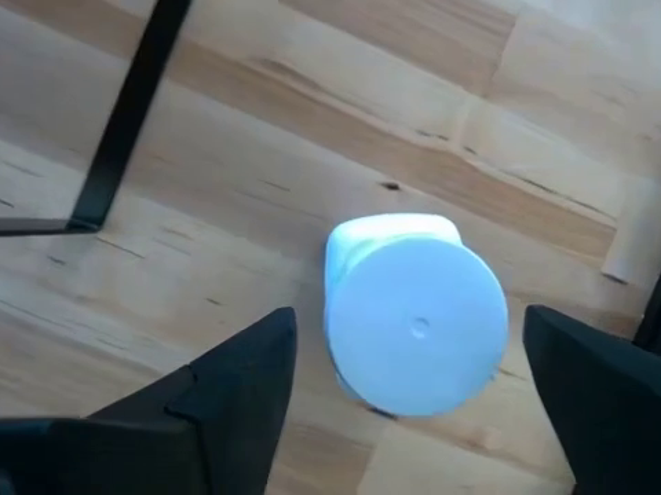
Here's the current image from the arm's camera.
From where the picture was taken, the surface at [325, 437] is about 18.4 cm away.
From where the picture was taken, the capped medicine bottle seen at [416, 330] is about 8.9 cm away.
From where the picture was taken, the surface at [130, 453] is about 4.7 cm away.
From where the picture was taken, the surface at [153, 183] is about 18.0 cm away.
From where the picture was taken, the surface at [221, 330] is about 18.2 cm away.
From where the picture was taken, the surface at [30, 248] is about 17.8 cm away.
